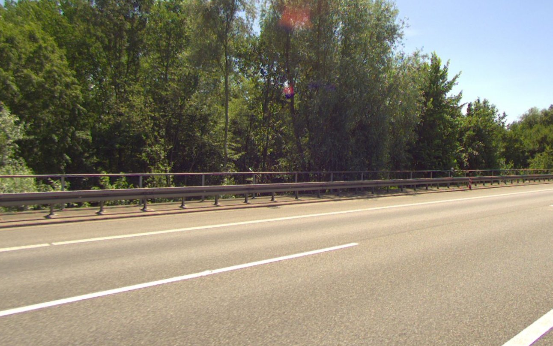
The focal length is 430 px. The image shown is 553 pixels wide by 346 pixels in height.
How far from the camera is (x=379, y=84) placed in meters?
26.4

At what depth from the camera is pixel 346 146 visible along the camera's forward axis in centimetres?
2439

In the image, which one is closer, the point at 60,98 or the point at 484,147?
the point at 60,98

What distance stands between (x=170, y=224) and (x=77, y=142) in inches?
755

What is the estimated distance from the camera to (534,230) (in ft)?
31.3

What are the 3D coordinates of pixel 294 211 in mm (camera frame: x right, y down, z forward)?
(590, 1172, 13610)

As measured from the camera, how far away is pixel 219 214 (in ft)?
41.9

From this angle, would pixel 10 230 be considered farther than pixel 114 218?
No

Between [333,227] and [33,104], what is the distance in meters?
22.3

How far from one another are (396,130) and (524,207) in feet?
50.4

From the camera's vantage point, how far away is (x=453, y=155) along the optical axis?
32.2m

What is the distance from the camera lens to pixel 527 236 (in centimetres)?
879

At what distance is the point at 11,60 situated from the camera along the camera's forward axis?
28.6 metres

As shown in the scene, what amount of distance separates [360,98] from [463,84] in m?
17.1

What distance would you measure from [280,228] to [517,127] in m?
62.3

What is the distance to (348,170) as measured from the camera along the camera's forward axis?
21161 millimetres

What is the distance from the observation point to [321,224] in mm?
10512

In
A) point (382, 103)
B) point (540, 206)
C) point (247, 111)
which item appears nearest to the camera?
point (540, 206)

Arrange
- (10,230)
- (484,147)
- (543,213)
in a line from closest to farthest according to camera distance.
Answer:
(10,230)
(543,213)
(484,147)

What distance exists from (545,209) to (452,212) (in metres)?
3.40

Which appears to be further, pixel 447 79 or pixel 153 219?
pixel 447 79

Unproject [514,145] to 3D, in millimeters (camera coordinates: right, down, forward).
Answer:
(33561, -3726, 59574)

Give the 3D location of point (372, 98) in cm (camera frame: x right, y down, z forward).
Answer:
(577, -430, 2554)
